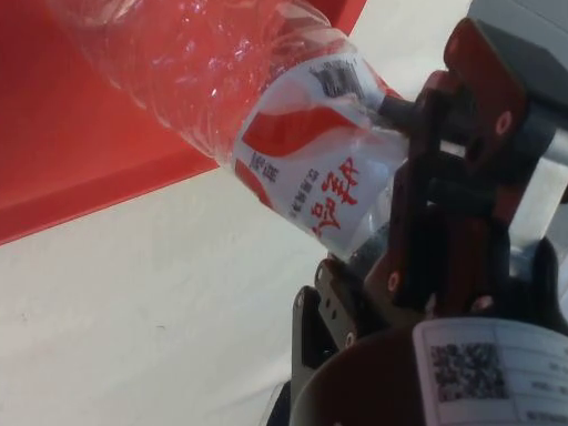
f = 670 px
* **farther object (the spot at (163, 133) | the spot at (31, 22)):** the spot at (163, 133)
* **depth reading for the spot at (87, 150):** 358 millimeters
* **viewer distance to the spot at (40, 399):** 489 millimeters
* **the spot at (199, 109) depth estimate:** 244 millimeters
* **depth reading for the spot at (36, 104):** 317 millimeters
